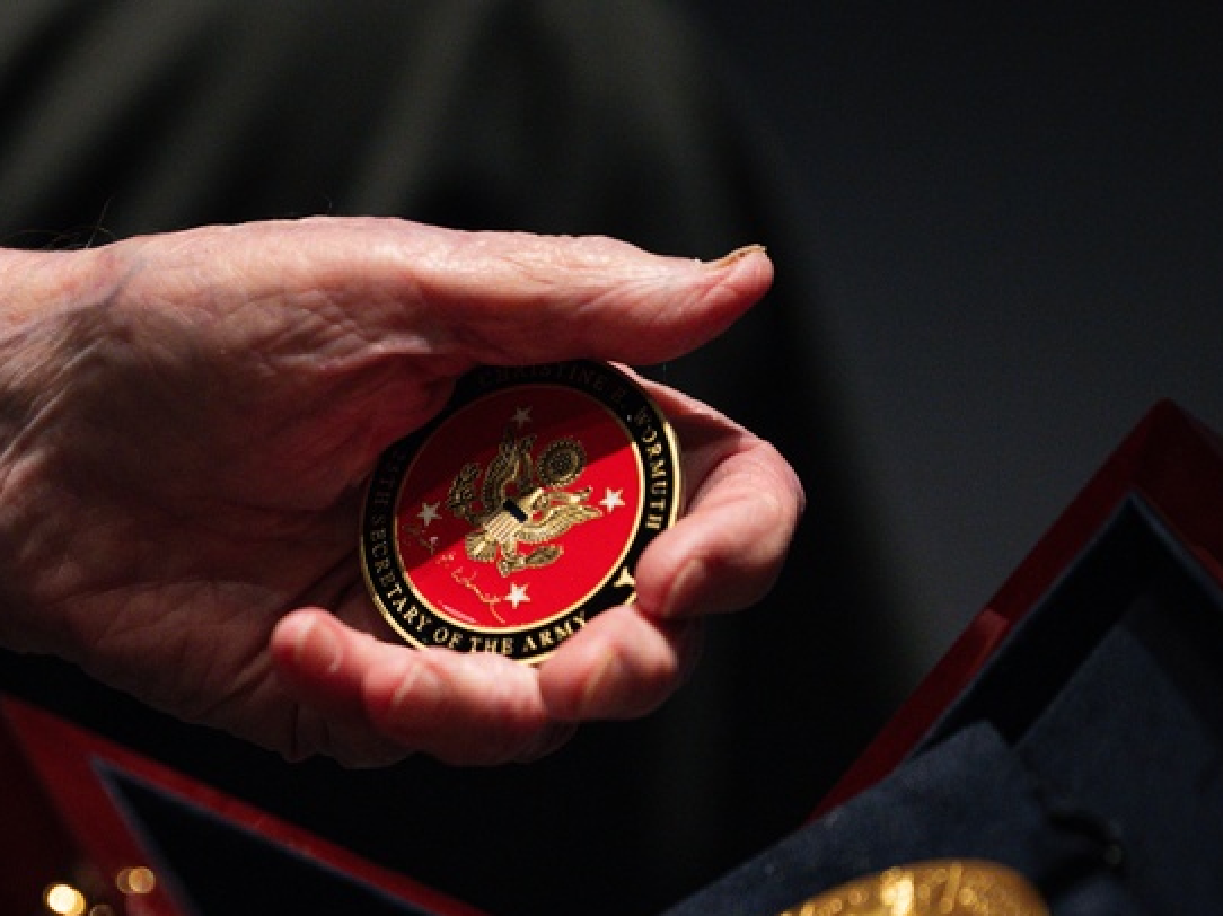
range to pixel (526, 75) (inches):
20.9
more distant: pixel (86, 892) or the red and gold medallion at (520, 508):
red and gold medallion at (520, 508)
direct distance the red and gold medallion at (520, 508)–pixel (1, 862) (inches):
5.0
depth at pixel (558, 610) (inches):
17.1
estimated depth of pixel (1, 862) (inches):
14.2
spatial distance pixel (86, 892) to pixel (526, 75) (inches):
10.0
